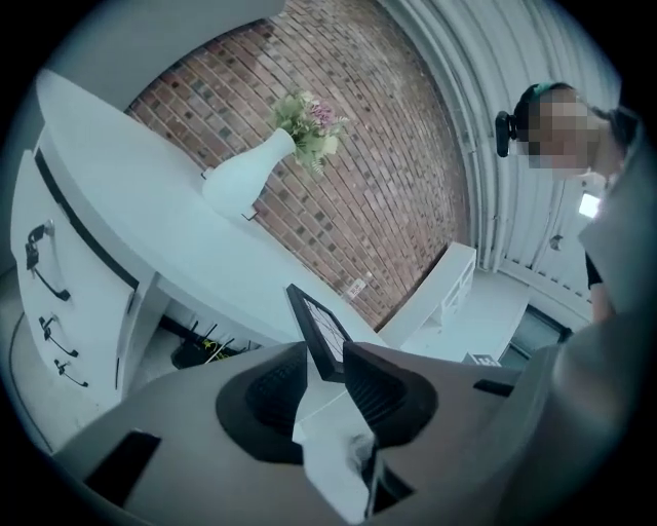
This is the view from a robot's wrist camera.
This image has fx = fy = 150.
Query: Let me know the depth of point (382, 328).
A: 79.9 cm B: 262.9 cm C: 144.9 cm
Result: C
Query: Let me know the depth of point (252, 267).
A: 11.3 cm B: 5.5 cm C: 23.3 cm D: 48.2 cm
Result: C
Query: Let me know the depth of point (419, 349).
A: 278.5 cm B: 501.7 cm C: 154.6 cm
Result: C
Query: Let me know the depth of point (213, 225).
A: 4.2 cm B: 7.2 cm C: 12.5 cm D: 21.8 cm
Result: D
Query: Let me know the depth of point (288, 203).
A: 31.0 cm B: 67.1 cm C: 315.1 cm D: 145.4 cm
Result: B
